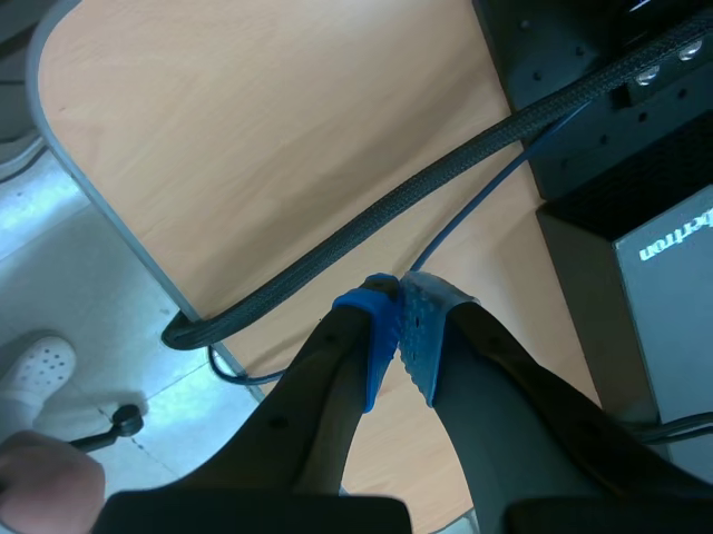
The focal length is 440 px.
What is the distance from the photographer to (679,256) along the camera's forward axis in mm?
246

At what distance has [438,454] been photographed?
14.53 inches

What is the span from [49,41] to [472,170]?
0.24 meters

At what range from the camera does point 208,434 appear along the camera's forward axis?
1164 mm

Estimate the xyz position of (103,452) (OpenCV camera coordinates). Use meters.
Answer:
(-0.664, 0.456, 1.119)

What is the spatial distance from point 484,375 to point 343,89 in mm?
210

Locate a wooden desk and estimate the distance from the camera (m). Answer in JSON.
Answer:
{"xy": [245, 134], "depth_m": 0.248}

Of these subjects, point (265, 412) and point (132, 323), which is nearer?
point (265, 412)

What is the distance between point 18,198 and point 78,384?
449 millimetres

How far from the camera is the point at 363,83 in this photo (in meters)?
0.25

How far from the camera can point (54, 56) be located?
0.712 ft

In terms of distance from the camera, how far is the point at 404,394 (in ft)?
1.11

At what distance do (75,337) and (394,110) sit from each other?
1.03m

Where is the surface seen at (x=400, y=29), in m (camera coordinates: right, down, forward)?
(0.023, -0.139, 0.245)

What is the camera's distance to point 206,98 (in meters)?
0.24

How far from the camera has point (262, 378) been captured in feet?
0.99

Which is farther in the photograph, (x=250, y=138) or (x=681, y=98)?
(x=681, y=98)
